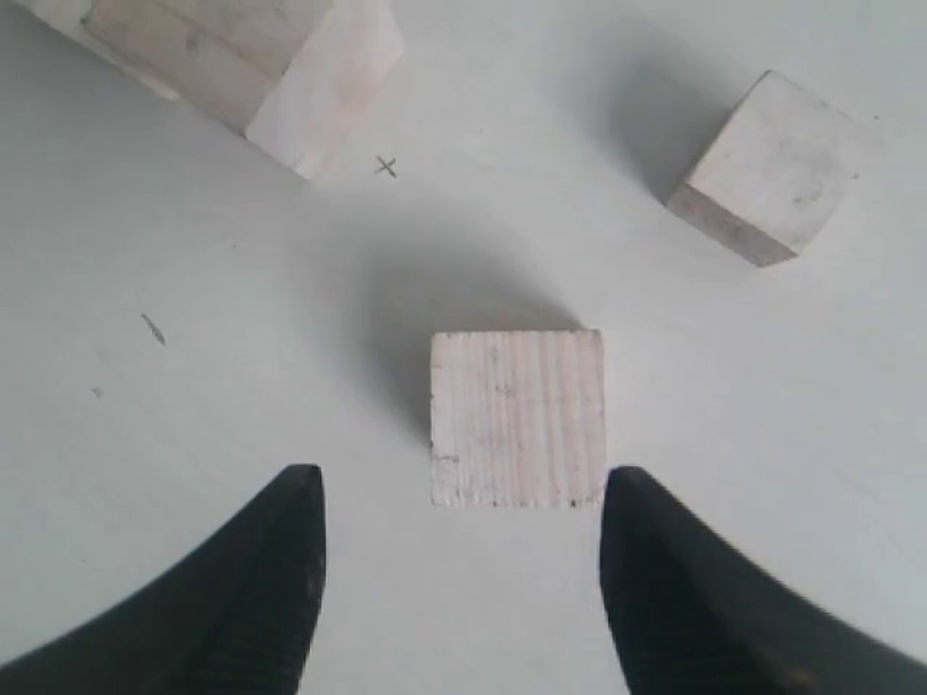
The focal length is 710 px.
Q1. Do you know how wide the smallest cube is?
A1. 1.5 inches

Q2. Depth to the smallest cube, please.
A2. 8.0 inches

